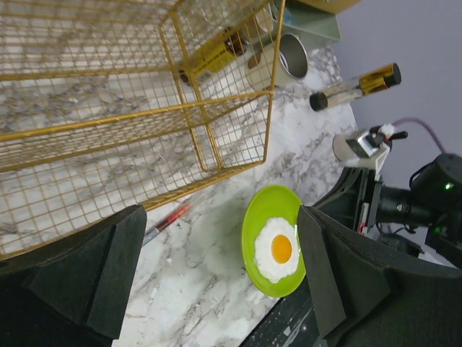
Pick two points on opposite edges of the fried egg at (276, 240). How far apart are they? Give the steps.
Real span ≈ 8.8 cm
Edges: (276, 217), (276, 282)
Span in the image = 282 - 217 = 65 px
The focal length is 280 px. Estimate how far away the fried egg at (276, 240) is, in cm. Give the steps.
Distance = focal length × real span / span in the image = 280 × 8.8 / 65 = 37.9 cm
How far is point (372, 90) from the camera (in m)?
0.528
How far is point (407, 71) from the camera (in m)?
0.661
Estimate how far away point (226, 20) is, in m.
0.322
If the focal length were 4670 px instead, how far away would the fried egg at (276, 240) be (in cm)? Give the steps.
Distance = focal length × real span / span in the image = 4670 × 8.8 / 65 = 632.2 cm
